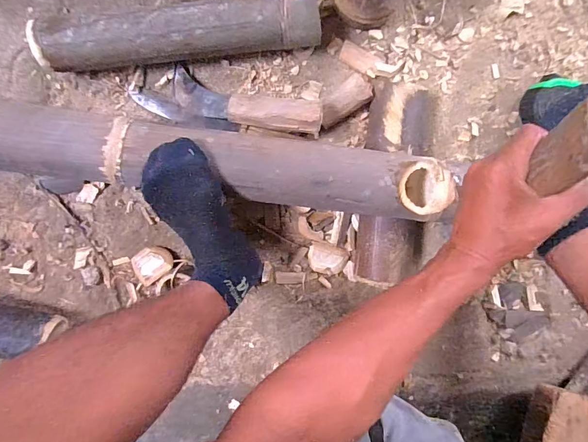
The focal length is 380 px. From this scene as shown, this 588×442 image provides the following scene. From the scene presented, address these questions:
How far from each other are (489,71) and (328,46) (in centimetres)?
24.3

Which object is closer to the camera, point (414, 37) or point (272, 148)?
point (272, 148)

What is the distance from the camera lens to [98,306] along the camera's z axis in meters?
0.602

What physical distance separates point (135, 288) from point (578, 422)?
2.185 ft

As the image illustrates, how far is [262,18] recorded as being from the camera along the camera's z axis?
1.572 feet

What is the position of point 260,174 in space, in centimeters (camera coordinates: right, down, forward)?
(-4.0, -5.6, 45.8)

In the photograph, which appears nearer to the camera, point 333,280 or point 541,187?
point 541,187

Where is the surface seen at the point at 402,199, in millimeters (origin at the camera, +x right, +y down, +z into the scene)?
(134, -26, 460)

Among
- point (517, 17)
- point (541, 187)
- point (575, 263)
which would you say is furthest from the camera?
point (517, 17)

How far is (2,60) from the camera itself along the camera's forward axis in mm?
547

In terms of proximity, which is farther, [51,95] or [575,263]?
[51,95]

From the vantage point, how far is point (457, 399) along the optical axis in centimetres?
58.6

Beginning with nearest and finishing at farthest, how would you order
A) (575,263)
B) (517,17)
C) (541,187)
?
(541,187)
(575,263)
(517,17)

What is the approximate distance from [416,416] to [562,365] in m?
0.264

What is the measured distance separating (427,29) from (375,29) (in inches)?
2.99

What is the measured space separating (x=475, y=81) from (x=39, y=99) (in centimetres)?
62.5

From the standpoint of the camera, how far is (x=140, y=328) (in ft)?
1.074

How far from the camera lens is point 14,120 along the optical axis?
0.544 metres

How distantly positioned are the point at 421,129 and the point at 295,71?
0.198 m

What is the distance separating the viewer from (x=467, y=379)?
1.923ft

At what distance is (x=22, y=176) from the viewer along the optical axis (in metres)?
0.557

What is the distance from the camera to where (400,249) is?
20.36 inches

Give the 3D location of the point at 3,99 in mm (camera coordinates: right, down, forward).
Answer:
(-400, -168, 543)
